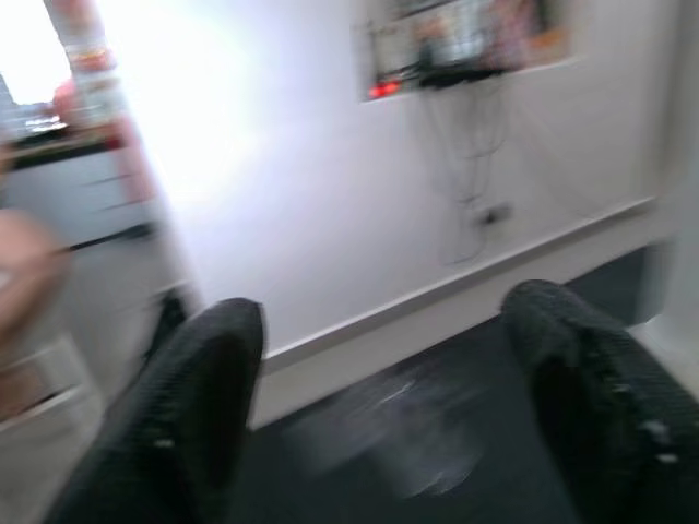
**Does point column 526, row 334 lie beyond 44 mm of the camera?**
yes

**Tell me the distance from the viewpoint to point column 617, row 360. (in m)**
0.068 m

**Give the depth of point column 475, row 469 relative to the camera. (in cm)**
27.0 cm

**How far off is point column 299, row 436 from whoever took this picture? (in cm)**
32.4 cm

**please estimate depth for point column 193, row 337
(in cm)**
7.8 cm

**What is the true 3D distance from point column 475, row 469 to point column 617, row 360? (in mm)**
235 mm

